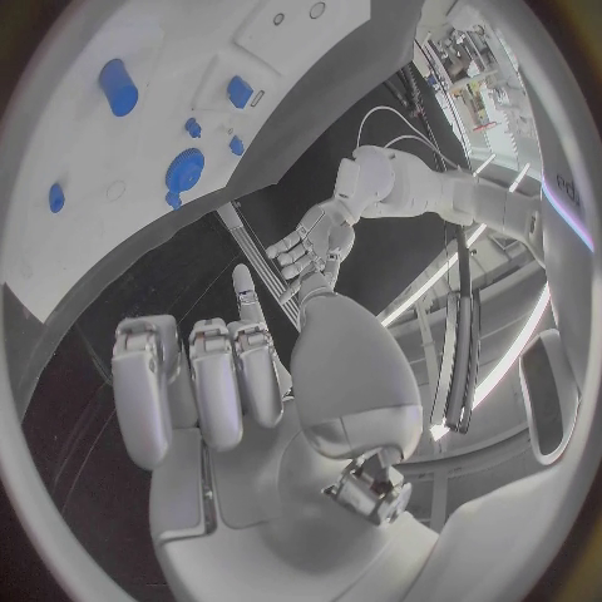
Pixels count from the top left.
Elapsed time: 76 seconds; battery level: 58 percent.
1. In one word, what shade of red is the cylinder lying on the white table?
Blue
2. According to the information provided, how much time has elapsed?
76 seconds
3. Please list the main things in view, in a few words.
Robotic hands, robotic arm, white table, blue parts, cables, strip lights
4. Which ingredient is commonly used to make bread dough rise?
Yeast
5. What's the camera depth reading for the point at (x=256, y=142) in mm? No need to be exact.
Somewhere near 299 millimetres.
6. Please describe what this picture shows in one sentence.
A wide-angle view from a robot's wrist shows its grey, jointed hand in the foreground, a second robotic arm and hand beyond it, and several blue parts on a white table.
